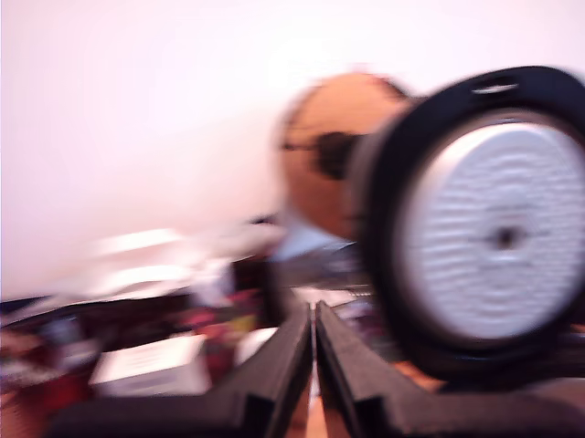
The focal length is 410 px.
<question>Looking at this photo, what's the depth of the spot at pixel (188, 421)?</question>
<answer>It's roughly 5.3 cm from the lens.</answer>
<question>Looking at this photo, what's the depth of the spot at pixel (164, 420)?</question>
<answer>It's roughly 5.4 cm from the lens.</answer>
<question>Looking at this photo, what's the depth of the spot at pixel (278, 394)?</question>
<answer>It's roughly 7.9 cm from the lens.</answer>
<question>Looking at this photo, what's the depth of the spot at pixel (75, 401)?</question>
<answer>It's roughly 49.5 cm from the lens.</answer>
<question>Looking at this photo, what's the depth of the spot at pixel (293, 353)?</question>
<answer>It's roughly 9.5 cm from the lens.</answer>
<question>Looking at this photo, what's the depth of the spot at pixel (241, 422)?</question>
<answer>It's roughly 5.3 cm from the lens.</answer>
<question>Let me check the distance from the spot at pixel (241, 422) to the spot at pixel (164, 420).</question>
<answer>Somewhere around 1.0 cm.</answer>
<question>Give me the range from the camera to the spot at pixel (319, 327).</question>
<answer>About 11.1 cm from the camera.</answer>
